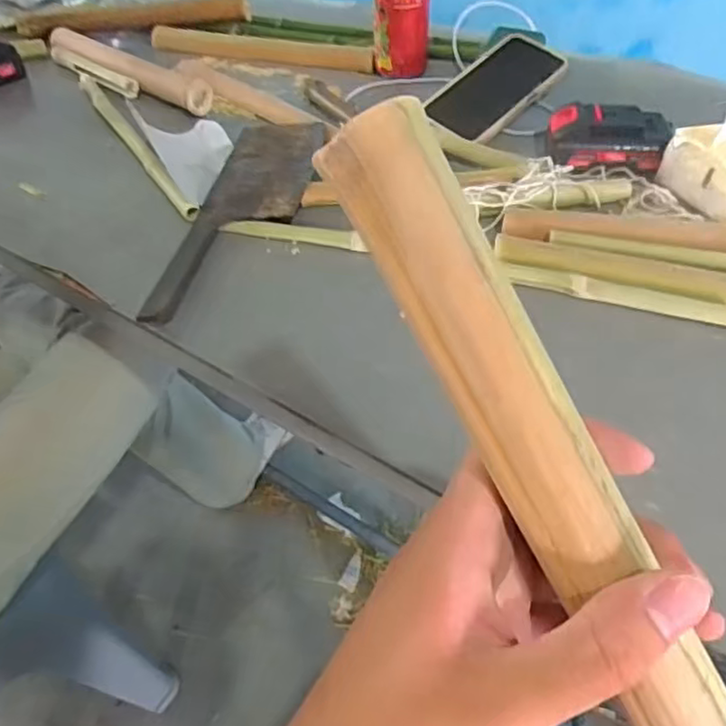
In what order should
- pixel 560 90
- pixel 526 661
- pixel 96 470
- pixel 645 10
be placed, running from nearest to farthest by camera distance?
1. pixel 526 661
2. pixel 96 470
3. pixel 560 90
4. pixel 645 10

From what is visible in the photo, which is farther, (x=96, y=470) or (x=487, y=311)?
(x=96, y=470)

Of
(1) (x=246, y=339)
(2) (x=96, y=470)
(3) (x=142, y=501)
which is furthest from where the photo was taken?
(3) (x=142, y=501)

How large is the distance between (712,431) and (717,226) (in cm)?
21.7

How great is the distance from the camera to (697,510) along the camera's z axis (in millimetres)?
363

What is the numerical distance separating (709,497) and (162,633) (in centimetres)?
97.7

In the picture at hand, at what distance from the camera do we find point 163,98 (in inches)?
29.67

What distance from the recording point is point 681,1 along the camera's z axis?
107.6 cm

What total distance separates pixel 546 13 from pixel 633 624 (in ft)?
4.178

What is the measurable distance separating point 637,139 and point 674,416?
1.016ft

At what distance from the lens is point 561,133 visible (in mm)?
613

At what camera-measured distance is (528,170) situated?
1.908 ft

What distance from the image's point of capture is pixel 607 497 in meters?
0.194

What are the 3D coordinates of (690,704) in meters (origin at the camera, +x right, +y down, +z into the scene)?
(0.097, 0.102, 0.193)

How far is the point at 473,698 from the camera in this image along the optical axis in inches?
7.20

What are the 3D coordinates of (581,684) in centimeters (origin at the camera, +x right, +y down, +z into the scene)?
(6.0, 8.8, 17.9)

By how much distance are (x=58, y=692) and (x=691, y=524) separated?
3.379 feet

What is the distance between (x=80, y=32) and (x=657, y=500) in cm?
88.5

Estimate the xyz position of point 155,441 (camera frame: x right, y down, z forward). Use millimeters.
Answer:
(-317, 119, 994)

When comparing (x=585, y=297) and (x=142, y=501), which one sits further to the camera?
(x=142, y=501)

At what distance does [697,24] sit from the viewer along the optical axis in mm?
1076

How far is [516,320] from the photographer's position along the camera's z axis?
19.3cm

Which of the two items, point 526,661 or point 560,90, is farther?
point 560,90
